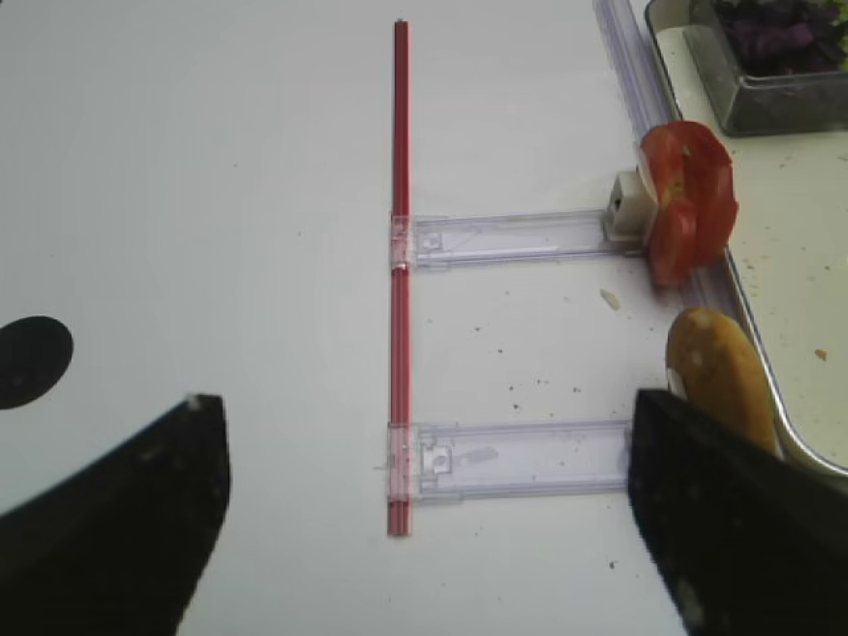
[INFO] sideways offset of the tray stand tomato slices at (683, 200) from fingertips: 12.8 cm right
[INFO] gripper advance to level with the tray stand tomato slices at (683, 200): 21.0 cm
